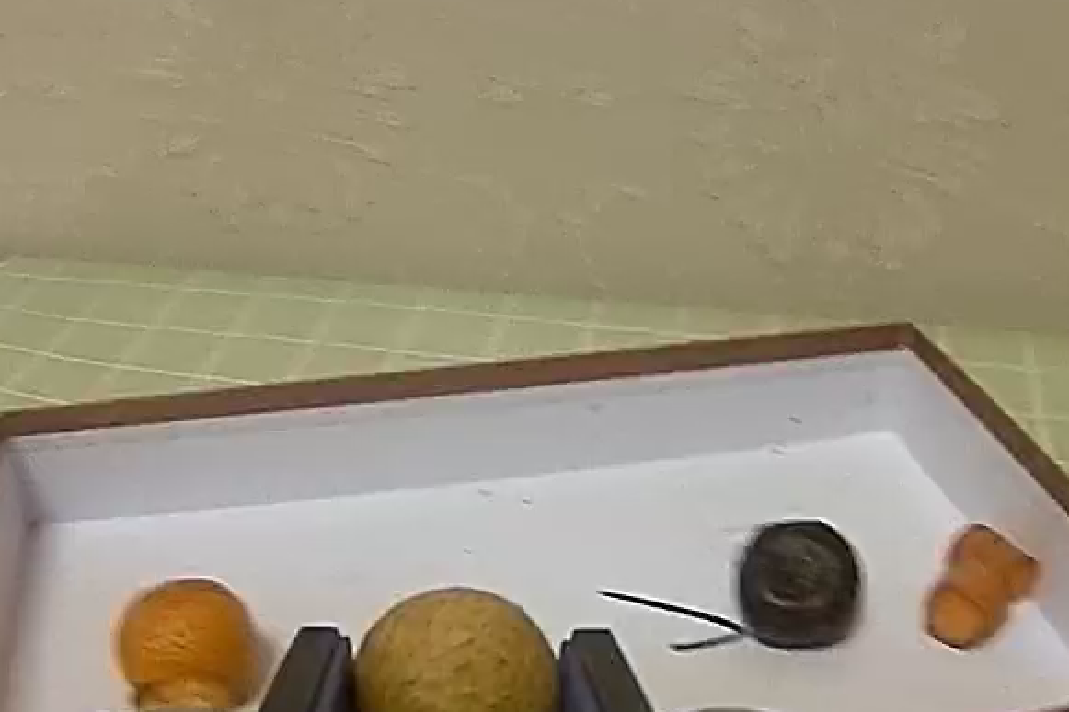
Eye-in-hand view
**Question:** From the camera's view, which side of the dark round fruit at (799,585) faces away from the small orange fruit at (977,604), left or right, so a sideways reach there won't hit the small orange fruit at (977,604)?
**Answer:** left

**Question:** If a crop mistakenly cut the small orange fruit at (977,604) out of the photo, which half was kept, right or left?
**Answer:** left

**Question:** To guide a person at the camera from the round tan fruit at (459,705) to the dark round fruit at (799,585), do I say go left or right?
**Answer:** right

